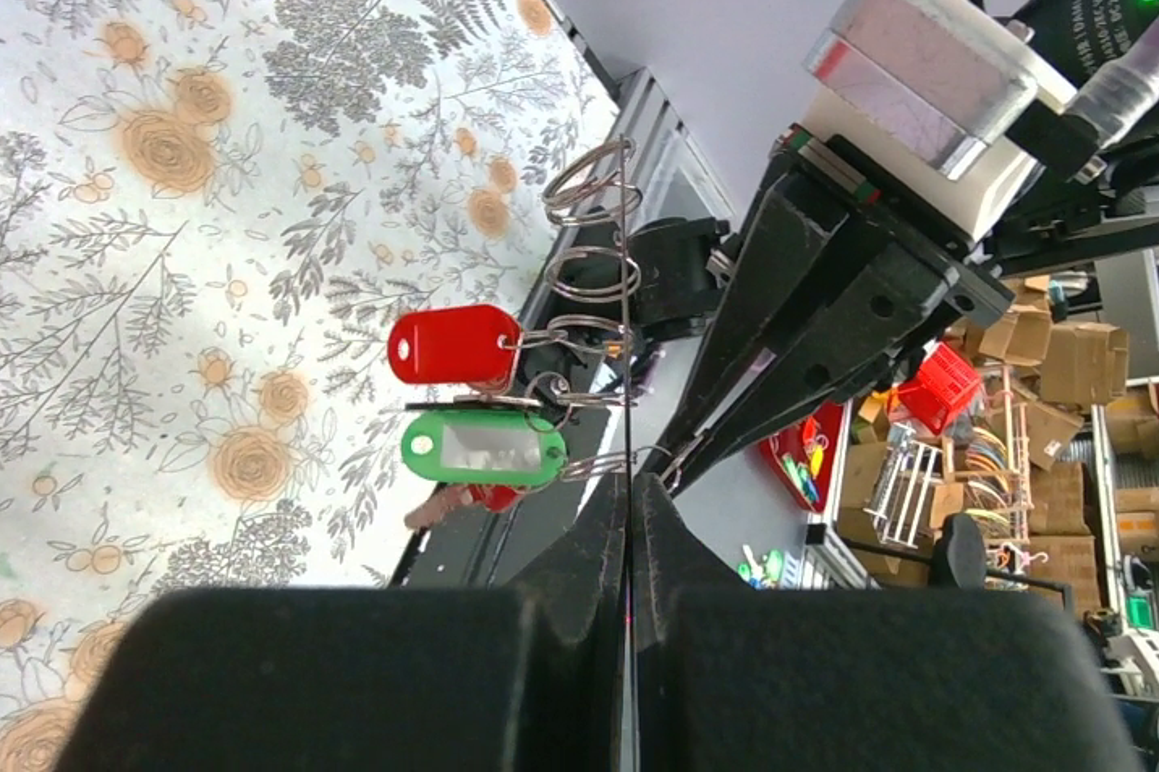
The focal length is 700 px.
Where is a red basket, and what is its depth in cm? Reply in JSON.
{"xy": [941, 386], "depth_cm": 328.3}
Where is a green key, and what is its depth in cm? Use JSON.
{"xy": [479, 447], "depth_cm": 17.2}
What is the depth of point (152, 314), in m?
0.35
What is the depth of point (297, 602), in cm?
3.4
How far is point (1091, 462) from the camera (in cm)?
378.4
